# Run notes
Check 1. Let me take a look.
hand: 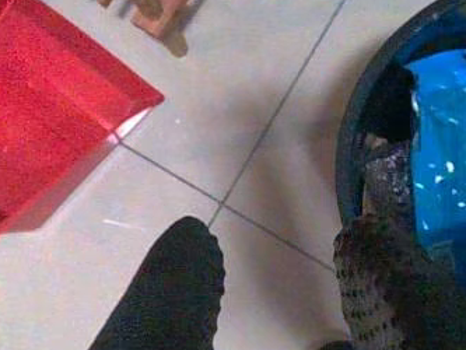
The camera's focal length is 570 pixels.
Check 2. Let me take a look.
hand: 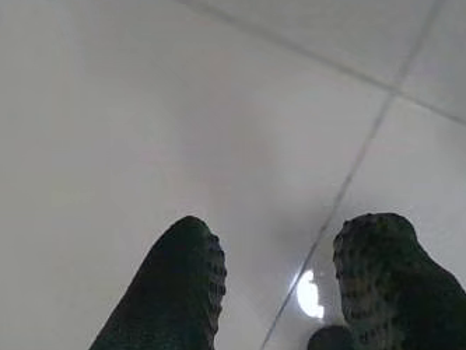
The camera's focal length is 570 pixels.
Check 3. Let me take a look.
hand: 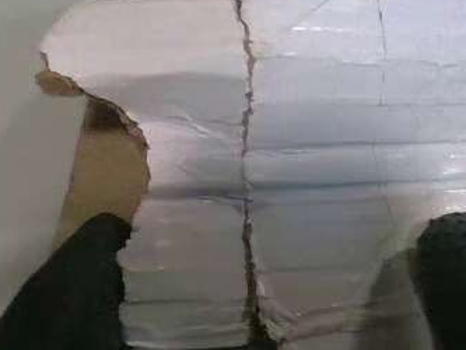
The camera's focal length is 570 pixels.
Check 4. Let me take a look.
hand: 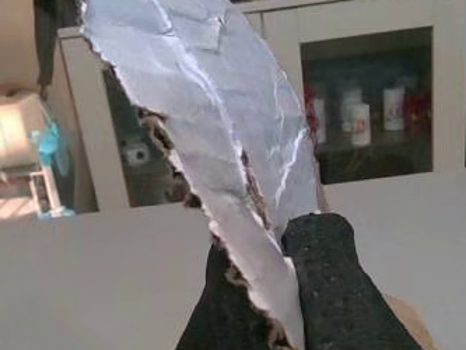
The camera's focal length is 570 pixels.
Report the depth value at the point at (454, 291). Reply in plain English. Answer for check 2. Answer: It's roughly 72 mm from the lens.
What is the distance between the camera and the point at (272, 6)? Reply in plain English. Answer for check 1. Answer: Its depth is about 674 mm.
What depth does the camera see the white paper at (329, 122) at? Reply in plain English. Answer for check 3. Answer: Approximately 104 mm.
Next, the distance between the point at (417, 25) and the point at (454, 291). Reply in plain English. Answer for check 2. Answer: The distance is about 612 mm.
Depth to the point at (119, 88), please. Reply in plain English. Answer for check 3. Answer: 101 mm or so.
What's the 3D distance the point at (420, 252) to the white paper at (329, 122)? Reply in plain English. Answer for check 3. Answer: 28 mm or so.
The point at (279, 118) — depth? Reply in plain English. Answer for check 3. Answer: 102 mm from the camera.
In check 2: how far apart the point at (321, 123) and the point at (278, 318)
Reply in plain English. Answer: About 218 mm apart.
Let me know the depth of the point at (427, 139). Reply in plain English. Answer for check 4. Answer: 1030 mm or so.
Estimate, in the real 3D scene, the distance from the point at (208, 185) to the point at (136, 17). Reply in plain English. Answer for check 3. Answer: roughly 34 mm
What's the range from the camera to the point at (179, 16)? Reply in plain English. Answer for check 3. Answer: Approximately 105 mm.
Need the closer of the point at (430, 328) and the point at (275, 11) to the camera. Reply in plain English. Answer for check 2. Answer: The point at (430, 328) is in front.
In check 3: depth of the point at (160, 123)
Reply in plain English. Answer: It's 101 mm away.
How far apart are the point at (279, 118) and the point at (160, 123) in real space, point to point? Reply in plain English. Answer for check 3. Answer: approx 21 mm
